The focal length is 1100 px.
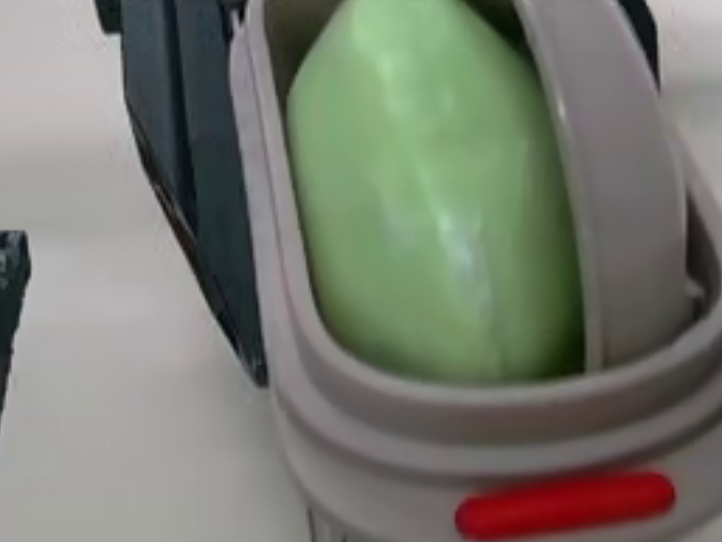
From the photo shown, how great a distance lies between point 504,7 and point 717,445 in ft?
0.162

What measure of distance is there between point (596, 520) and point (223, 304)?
0.168 ft

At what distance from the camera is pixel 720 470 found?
96 millimetres

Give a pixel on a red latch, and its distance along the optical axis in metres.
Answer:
(563, 509), 0.093 metres

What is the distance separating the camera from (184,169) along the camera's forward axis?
13.4 centimetres

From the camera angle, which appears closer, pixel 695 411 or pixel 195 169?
pixel 695 411

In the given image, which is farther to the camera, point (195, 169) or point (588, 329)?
point (195, 169)

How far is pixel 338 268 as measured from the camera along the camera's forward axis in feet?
0.338

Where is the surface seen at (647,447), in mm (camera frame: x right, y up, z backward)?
(24, -15, -94)

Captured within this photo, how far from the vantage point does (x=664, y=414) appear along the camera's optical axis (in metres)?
0.095

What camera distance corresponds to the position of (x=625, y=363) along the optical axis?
9.5 cm

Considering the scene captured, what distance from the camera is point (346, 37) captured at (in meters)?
0.111

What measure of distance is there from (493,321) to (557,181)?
1.4cm

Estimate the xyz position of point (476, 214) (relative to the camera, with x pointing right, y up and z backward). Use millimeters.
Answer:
(10, 5, -98)

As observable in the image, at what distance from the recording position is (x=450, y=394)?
9.2 cm

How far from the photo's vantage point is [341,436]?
3.75 inches
